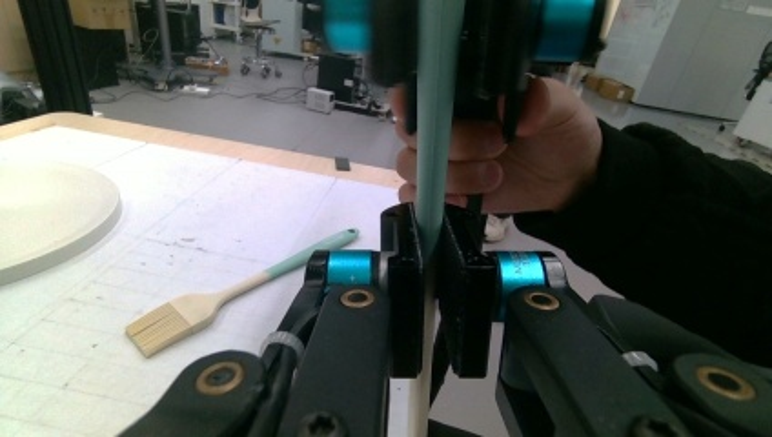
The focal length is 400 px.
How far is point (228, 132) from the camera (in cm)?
241.8
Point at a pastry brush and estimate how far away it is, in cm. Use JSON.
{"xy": [226, 295], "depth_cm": 28.1}
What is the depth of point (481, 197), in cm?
18.8
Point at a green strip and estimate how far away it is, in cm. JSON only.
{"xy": [437, 137], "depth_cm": 7.9}
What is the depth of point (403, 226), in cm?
9.6
